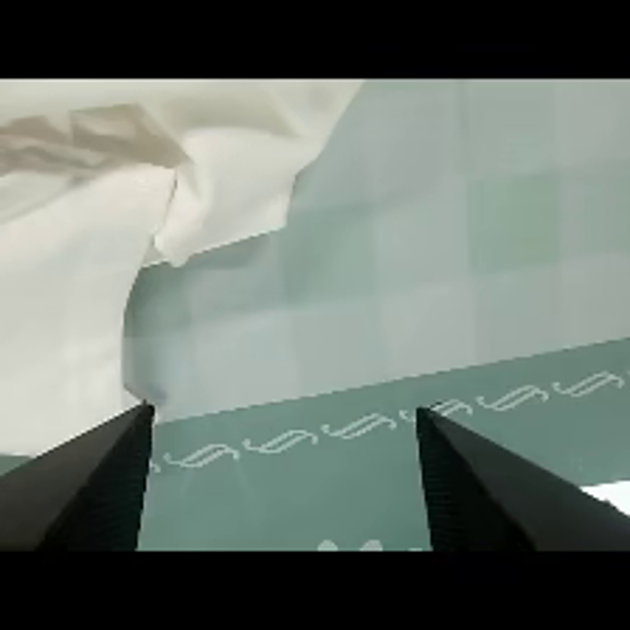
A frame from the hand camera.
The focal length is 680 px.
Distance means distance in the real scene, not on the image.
How far would I have to move to get from the spot at (80, 170) to the spot at (85, 195) in a straight line?
0.9 centimetres
How far away does the spot at (80, 170) sit from the point where this was shot?
24.5 centimetres
Depth estimate for the spot at (333, 502), please.
29.7 centimetres
Guess how far the spot at (566, 189) is from the lens.
27.1 centimetres
Range to the spot at (85, 195)?
24.7 centimetres
